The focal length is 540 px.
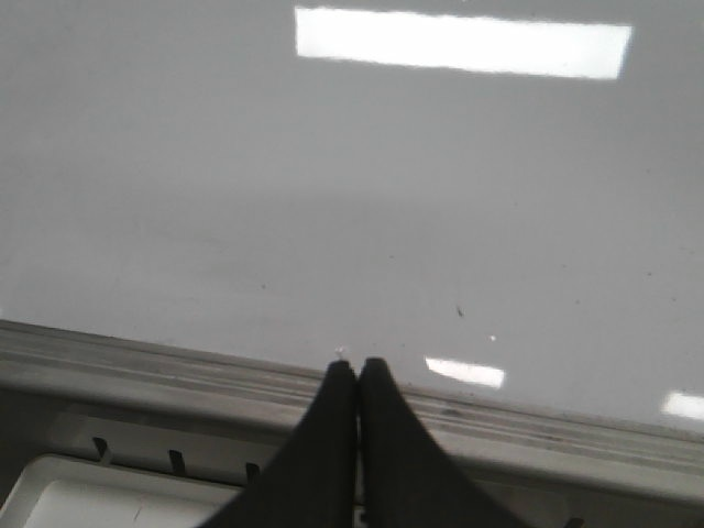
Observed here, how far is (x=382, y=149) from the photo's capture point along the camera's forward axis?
17.4 centimetres

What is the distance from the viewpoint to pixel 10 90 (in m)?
0.182

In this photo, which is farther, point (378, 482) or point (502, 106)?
point (502, 106)

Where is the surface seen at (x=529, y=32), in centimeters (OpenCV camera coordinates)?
(5.6, -7.1, 17.4)

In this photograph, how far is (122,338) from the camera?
0.569ft

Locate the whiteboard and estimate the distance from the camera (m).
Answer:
(352,198), 0.173 m

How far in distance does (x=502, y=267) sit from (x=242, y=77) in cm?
10.4

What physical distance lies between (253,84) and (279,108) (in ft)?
0.040

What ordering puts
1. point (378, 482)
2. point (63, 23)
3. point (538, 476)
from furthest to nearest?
1. point (63, 23)
2. point (538, 476)
3. point (378, 482)

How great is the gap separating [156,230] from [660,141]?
0.161 meters

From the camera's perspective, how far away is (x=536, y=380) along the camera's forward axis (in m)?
0.164

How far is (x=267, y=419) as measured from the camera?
0.539ft

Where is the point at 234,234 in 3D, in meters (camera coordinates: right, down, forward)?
(-0.039, -0.006, 0.174)

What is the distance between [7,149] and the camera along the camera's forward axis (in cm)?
18.0

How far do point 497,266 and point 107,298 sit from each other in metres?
0.125

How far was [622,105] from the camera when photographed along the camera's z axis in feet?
0.557

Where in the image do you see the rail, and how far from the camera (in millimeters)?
[132,358], 171 millimeters

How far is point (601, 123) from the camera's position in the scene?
170mm

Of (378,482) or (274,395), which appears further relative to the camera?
(274,395)

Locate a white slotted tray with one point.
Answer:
[99, 495]
